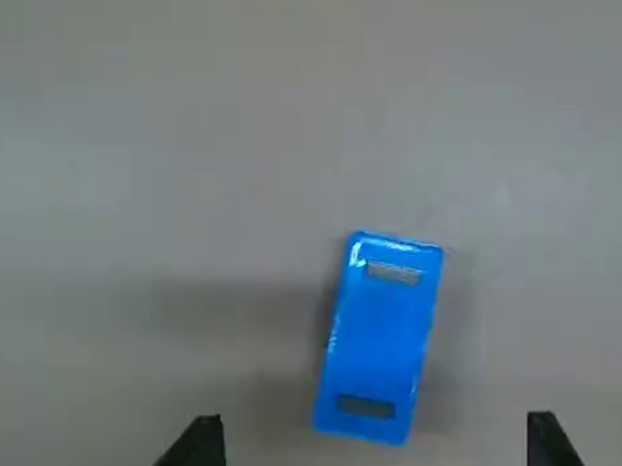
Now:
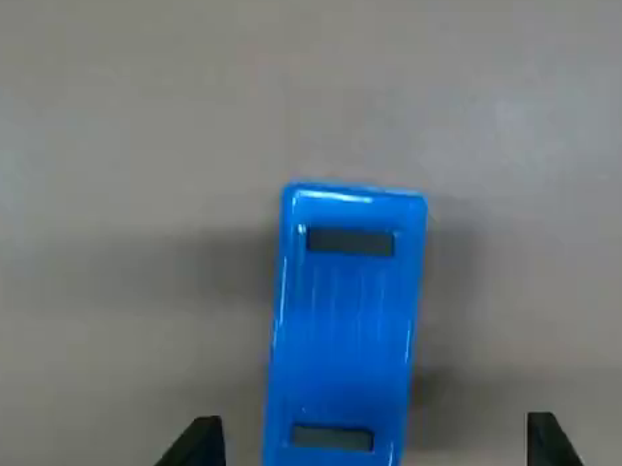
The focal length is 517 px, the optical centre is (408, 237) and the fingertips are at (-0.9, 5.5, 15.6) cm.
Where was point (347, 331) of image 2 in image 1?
[383, 335]
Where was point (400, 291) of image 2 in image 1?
[421, 312]
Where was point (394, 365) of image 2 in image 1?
[413, 362]
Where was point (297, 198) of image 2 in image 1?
[360, 242]
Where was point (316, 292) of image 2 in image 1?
[366, 307]
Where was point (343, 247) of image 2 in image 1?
[385, 279]
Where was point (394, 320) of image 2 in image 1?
[414, 331]
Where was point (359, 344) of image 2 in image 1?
[390, 345]
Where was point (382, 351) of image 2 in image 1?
[405, 351]
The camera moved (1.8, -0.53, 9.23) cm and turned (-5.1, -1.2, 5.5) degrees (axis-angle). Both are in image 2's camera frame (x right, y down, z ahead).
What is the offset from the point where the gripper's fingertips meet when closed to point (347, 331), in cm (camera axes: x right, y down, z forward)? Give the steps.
Match in image 1: (383, 335)
Lens distortion: small
With the camera's turn undone = (383, 335) rotated by (5.1, 1.2, -5.5) degrees = (401, 289)
Shift in x = 401 − 347 = 54 px
Pixels from centre = 401 − 408 = -7 px
Depth = (focal length × move right − pixels from centre × move ahead) ÷ shift = (517 × 1.8 − (-7) × 9.23) ÷ 54 = (930.6 − (-64.61)) ÷ 54 = 995.21 ÷ 54 = 18.4 cm
Right of the camera = (x − centre x) × depth ÷ focal length = (347 − 408) × 18.4 ÷ 517 = -2.2 cm
Down from the camera = (y − centre y) × depth ÷ focal length = (331 − 237) × 18.4 ÷ 517 = 3.3 cm
From the fingertips = (right, down, depth) − fingertips = (-2.2, 3.3, 18.4) − (-0.9, 5.5, 15.6) = (-1.3, -2.2, 2.8) cm
Between the fingers? no
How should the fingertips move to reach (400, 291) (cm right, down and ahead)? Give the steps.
Match in image 1: (421, 312)
Lens distortion: small
With the camera's turn undone = (421, 312) rotated by (5.1, 1.2, -5.5) degrees = (437, 264)
Shift in x = 437 − 400 = 37 px
Pixels from centre = 437 − 408 = 29 px
Depth = (focal length × move right − pixels from centre × move ahead) ÷ shift = (517 × 1.8 − 29 × 9.23) ÷ 37 = (930.6 − 267.67) ÷ 37 = 662.93 ÷ 37 = 17.9 cm
Right of the camera = (x − centre x) × depth ÷ focal length = (400 − 408) × 17.9 ÷ 517 = -0.3 cm
Down from the camera = (y − centre y) × depth ÷ focal length = (291 − 237) × 17.9 ÷ 517 = 1.9 cm
From the fingertips = (right, down, depth) − fingertips = (-0.3, 1.9, 17.9) − (-0.9, 5.5, 15.6) = (0.6, -3.6, 2.3) cm
Between the fingers? no
